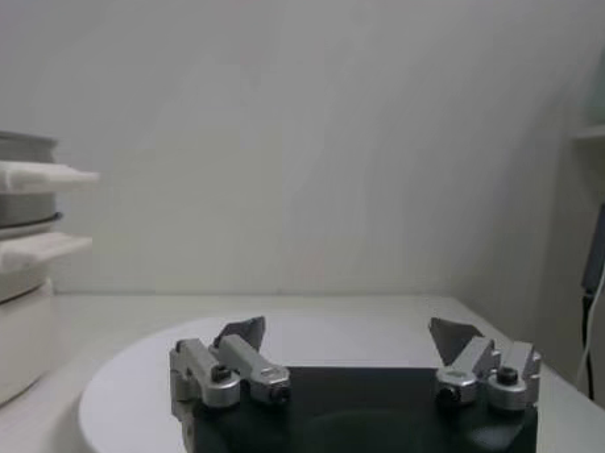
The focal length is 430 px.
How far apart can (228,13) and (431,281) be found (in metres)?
0.539

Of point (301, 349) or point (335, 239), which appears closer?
point (301, 349)

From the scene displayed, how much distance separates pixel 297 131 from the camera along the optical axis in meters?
0.684

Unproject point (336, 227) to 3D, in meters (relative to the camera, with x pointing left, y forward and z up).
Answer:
(-0.058, 0.710, -0.001)

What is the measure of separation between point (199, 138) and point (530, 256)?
23.55 inches

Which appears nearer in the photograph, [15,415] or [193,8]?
[15,415]

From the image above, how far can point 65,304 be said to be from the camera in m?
0.647

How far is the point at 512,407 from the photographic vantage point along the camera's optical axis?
138 millimetres

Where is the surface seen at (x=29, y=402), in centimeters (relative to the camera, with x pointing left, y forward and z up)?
(22.5, 36.9, -14.5)

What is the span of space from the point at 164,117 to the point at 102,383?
43.3 centimetres

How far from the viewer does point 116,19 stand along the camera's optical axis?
0.649m

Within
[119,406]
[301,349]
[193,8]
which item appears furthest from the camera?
[193,8]

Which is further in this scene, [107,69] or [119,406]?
[107,69]

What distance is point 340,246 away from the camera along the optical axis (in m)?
0.715

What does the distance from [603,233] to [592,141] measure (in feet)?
0.725

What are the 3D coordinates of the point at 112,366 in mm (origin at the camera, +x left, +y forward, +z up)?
(159, 372, -118)

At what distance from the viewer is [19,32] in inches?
25.42

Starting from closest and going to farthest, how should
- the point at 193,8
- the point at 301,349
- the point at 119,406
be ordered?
the point at 119,406
the point at 301,349
the point at 193,8

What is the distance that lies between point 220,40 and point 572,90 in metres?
0.590

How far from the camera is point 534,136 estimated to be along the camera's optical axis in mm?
713

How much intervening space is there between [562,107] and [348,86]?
1.227ft

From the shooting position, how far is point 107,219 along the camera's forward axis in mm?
687

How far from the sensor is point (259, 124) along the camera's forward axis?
677 mm
